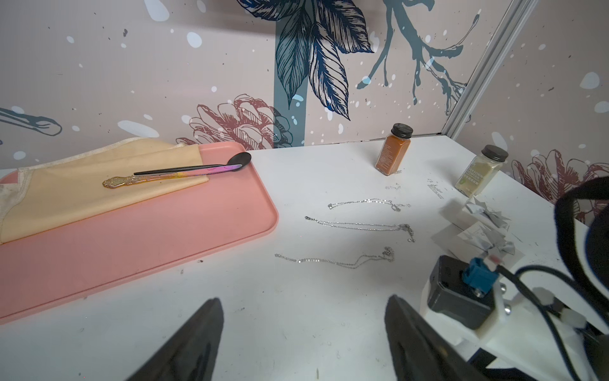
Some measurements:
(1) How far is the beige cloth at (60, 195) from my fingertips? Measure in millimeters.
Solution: The fingertips are 436 mm from the beige cloth at (60, 195).
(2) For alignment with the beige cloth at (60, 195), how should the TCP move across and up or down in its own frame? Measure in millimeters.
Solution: In gripper coordinates, pointing the fingers straight at the beige cloth at (60, 195) calls for a shift of 369 mm left and 70 mm down.
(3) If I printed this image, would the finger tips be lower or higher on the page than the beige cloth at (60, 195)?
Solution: The finger tips are lower in the image.
